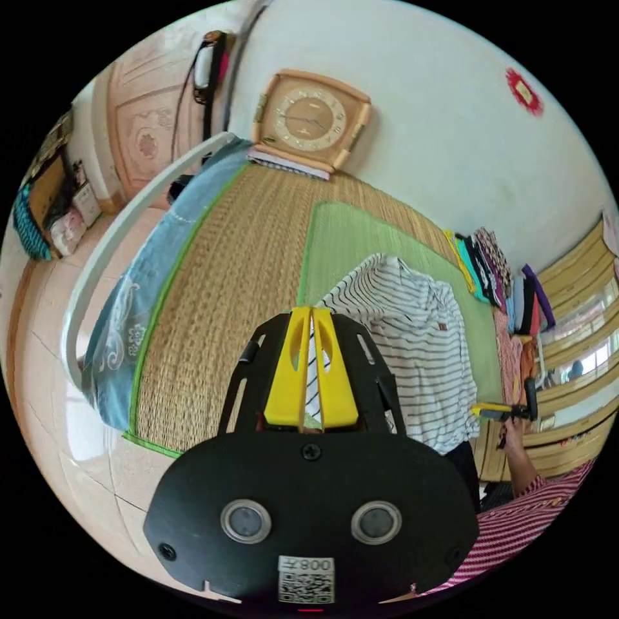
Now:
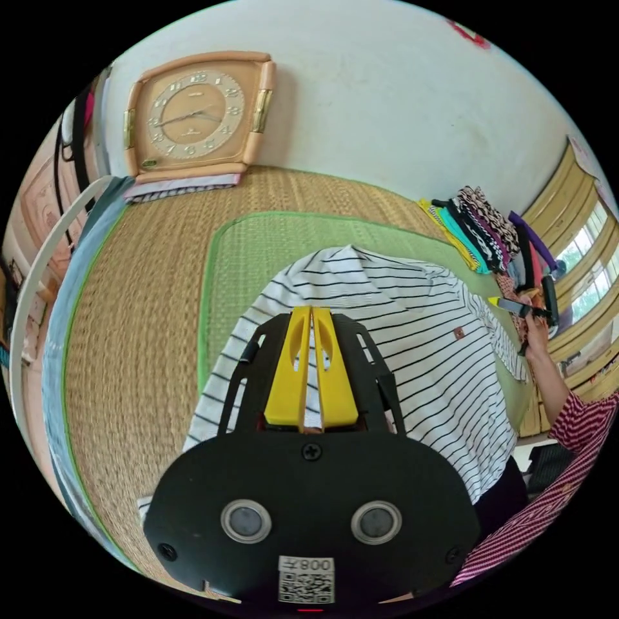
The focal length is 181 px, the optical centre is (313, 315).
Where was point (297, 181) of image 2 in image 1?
[362, 190]
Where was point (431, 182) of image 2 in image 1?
[459, 218]
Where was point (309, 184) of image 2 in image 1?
[370, 195]
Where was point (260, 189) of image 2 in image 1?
[340, 188]
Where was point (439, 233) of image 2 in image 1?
[452, 257]
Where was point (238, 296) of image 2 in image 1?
[325, 239]
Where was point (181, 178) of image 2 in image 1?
[290, 160]
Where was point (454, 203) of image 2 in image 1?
[471, 239]
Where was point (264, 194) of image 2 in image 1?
[342, 192]
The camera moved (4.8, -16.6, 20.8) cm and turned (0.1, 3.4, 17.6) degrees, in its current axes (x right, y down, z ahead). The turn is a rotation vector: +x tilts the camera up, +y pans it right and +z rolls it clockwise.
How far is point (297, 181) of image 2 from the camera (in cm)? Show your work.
Match in image 1: (362, 190)
Lens distortion: too large to triangulate
Depth ≈ 42.7 cm
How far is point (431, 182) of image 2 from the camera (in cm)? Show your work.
Match in image 1: (459, 218)
Lens distortion: too large to triangulate
Depth ≈ 54.6 cm
